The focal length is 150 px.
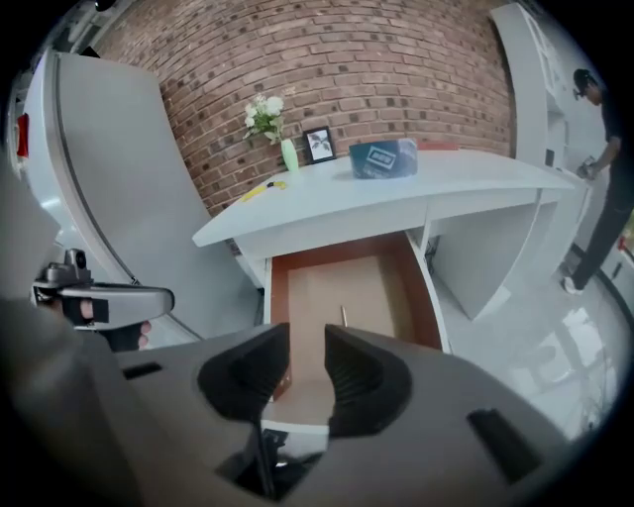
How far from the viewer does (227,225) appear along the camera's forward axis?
0.547 feet

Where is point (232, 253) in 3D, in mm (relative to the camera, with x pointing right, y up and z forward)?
(-463, -1, 853)

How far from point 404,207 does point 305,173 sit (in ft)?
0.890

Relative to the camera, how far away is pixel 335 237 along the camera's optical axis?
0.744 feet

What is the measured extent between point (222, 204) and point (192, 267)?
37.3 centimetres

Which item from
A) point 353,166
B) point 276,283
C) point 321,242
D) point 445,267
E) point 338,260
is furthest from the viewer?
point 445,267

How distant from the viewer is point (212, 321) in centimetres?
55.5

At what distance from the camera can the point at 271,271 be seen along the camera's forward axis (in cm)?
29.3

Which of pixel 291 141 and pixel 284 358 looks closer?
pixel 284 358

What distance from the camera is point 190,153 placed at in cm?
54.4

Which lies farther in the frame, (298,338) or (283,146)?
(283,146)

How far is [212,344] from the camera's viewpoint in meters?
0.061

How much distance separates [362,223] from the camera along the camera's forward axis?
21.2 cm

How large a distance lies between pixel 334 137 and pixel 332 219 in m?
0.575

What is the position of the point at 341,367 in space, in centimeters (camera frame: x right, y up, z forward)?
(2.0, -6.9, 7.6)

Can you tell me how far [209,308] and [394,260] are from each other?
714 mm

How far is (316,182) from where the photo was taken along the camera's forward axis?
0.228 metres

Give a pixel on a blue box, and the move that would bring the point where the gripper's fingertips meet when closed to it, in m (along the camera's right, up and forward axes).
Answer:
(382, 159), offset (0.091, 0.158, 0.036)
